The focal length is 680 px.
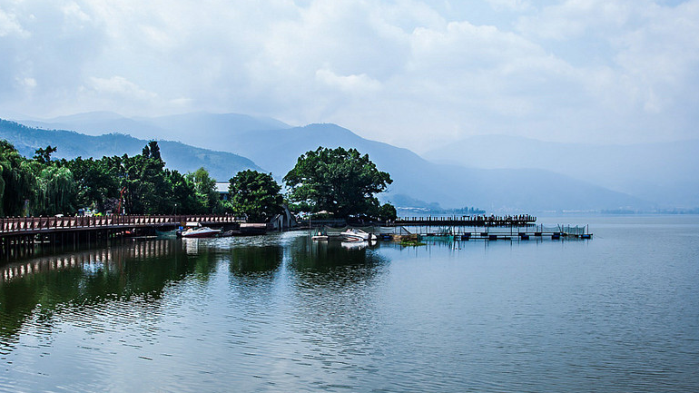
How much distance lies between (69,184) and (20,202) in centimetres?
1116

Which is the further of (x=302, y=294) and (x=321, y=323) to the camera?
(x=302, y=294)

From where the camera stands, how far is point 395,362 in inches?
667

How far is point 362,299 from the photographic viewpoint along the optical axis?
1130 inches

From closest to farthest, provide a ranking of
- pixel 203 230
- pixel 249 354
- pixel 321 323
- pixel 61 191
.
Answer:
pixel 249 354
pixel 321 323
pixel 61 191
pixel 203 230

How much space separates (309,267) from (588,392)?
30.3 metres

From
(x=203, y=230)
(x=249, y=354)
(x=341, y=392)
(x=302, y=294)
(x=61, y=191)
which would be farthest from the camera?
(x=203, y=230)

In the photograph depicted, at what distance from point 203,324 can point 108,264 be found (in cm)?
2294

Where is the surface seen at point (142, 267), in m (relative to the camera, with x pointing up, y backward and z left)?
(-4.34, -41.22, 12.66)

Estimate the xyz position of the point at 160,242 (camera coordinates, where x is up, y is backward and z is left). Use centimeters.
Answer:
(-464, -6736, 1892)

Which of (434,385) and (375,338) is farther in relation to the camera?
(375,338)

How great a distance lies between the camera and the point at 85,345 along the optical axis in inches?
709

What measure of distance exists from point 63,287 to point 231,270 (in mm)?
11433

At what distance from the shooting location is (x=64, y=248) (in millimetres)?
55285

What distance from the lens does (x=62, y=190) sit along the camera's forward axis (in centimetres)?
6352

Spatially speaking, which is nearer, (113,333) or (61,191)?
(113,333)

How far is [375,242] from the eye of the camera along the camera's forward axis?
246 ft

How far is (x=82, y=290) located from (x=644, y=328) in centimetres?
2208

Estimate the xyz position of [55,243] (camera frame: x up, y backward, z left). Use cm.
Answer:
(-420, -5953, 2609)

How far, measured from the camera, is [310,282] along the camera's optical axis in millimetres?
34703

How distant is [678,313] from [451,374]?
1318 cm

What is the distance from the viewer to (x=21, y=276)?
1325 inches

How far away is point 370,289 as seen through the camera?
1274 inches
